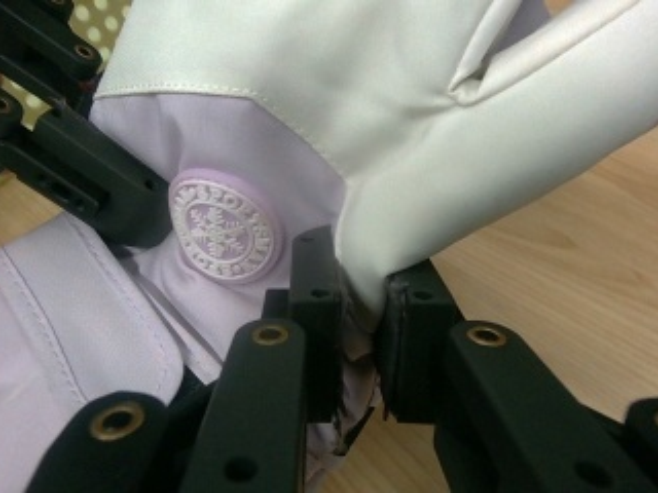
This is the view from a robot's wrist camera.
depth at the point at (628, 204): 251 millimetres
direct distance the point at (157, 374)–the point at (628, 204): 261 millimetres
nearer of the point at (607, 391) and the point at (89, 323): the point at (89, 323)
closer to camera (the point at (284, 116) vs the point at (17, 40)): the point at (284, 116)
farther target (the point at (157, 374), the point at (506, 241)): the point at (506, 241)
